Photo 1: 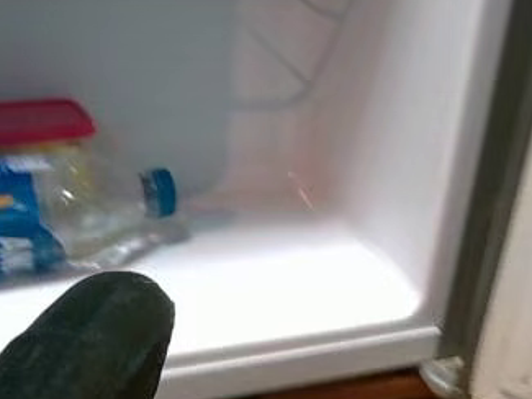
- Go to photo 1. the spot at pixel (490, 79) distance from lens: 0.292 m
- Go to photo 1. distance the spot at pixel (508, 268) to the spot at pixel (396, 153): 0.102 m
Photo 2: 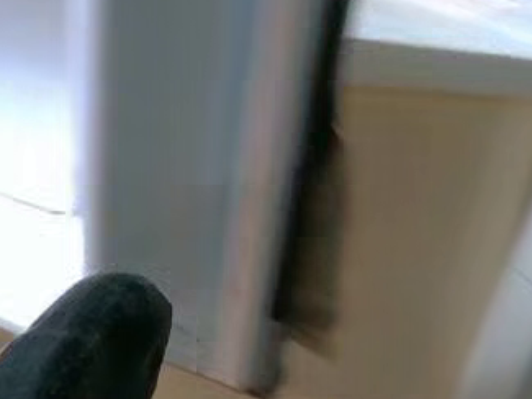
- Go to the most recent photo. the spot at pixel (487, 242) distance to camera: 0.688 m
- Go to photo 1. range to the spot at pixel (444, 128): 0.318 m
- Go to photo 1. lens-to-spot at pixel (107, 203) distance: 0.371 m
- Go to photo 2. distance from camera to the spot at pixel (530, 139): 0.642 m
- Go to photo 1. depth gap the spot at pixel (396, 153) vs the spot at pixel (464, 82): 0.063 m
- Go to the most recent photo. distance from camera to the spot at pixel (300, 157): 0.266 m
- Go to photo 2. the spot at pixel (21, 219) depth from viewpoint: 0.297 m
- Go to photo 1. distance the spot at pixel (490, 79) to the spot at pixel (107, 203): 0.210 m
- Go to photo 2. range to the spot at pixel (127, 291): 0.091 m
